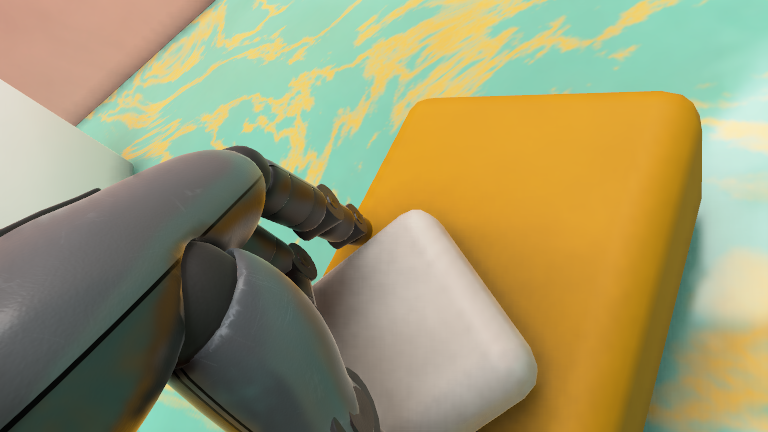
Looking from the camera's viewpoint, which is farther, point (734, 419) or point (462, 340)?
point (734, 419)

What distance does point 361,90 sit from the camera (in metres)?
0.480

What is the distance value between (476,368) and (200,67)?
822mm

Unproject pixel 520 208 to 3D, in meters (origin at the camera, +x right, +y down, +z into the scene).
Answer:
(0.061, -0.003, 0.194)

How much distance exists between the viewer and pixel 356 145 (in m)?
0.434

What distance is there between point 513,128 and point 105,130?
95.5 centimetres

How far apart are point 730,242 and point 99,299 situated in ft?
0.897

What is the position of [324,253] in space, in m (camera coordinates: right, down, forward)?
(-0.052, 0.032, 0.378)

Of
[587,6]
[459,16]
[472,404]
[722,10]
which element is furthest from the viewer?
[459,16]

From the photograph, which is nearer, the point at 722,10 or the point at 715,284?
the point at 715,284

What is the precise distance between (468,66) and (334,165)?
15.8 cm

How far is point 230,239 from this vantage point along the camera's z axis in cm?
10.0

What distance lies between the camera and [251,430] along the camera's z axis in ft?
0.286

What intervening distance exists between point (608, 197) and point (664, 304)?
51 millimetres

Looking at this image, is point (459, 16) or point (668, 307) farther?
point (459, 16)

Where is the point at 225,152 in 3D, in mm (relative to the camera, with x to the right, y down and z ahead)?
(-44, -18, 121)

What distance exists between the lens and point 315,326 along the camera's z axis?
0.307ft

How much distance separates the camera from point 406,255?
17.5cm

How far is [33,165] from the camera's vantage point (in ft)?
1.758

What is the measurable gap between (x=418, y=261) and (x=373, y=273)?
21mm

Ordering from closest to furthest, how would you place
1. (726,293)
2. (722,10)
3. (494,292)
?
(494,292) < (726,293) < (722,10)

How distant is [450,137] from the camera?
0.240m

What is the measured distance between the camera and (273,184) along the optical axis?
0.458ft
